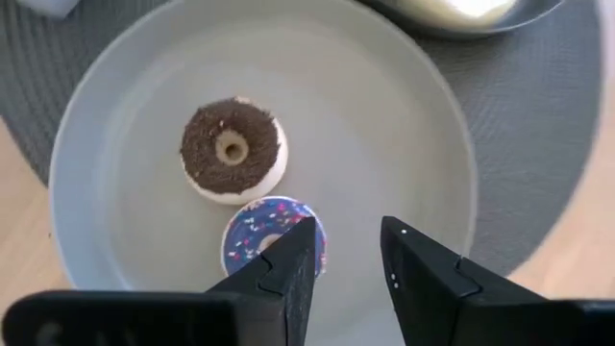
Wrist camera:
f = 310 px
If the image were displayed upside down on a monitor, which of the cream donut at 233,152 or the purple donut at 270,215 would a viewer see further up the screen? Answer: the purple donut
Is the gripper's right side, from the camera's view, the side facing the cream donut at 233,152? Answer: no
